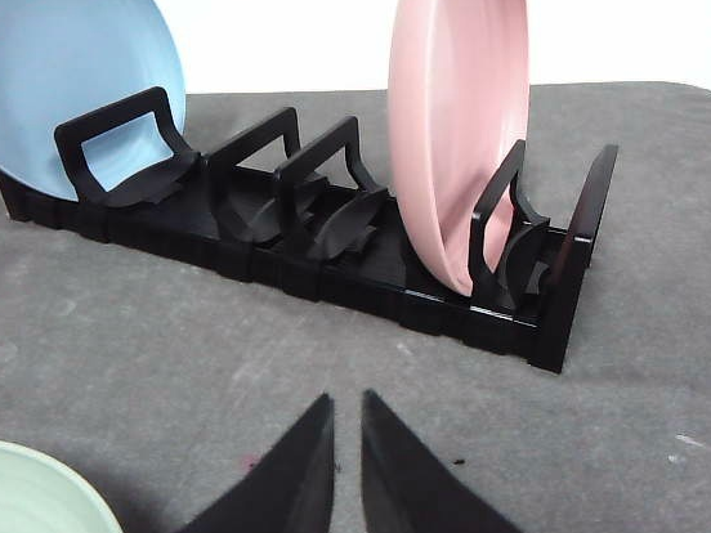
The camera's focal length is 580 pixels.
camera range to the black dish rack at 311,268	0.339m
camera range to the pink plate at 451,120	0.342m
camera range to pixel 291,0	0.651m
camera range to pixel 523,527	0.226m
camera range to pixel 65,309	0.341m
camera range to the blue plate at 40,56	0.411m
